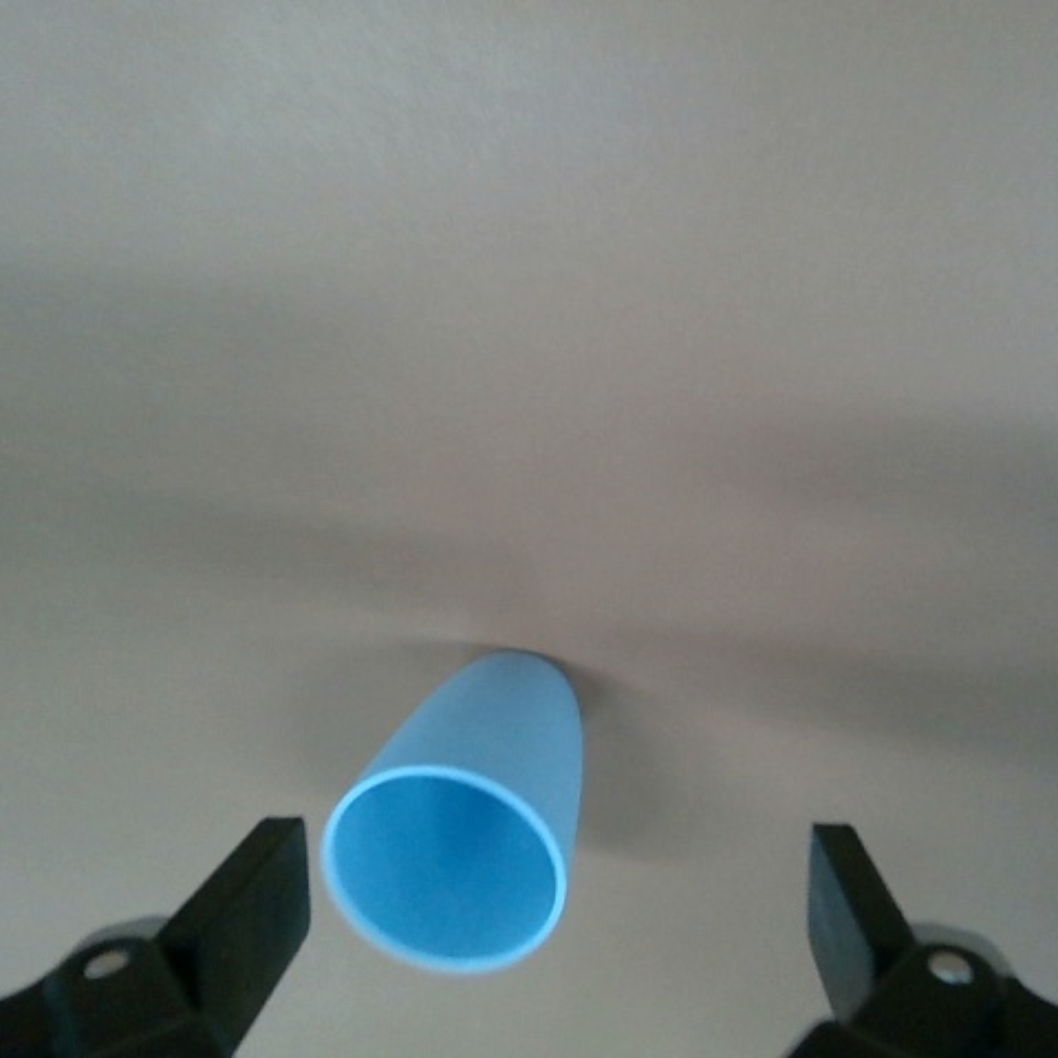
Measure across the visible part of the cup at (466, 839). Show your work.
Real size ≈ 11.1 cm
Edge pixels: (381, 947), (576, 700)
Size in the image = √((576 - 381)² + (947 - 700)²) = 315 px
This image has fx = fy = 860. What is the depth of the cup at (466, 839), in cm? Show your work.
Distance = focal length · real size / size in the image = 860 · 11.1 / 315 = 30.3 cm
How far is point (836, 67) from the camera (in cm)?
27.5
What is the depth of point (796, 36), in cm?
27.3
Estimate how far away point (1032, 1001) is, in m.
0.105
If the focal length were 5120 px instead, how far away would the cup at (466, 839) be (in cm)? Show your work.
Distance = focal length · real size / size in the image = 5120 · 11.1 / 315 = 180.4 cm
